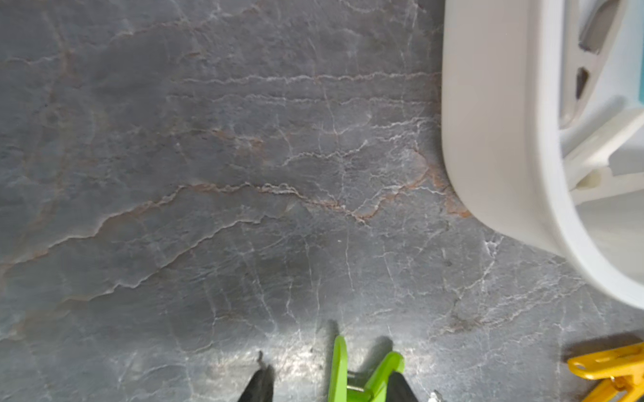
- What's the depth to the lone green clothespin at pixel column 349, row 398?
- Approximately 5.2 in.
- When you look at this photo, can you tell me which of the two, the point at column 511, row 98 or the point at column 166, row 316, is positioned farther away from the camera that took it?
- The point at column 166, row 316.
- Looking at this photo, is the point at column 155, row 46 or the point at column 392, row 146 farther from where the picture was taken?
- The point at column 392, row 146.
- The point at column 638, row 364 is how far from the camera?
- Approximately 6.0 in.
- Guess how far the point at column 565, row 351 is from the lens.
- Approximately 6.3 in.
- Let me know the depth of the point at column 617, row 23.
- Approximately 5.2 in.
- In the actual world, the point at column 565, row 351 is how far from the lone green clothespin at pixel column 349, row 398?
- Approximately 4.5 in.
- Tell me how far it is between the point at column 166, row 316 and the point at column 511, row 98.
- Approximately 5.1 in.
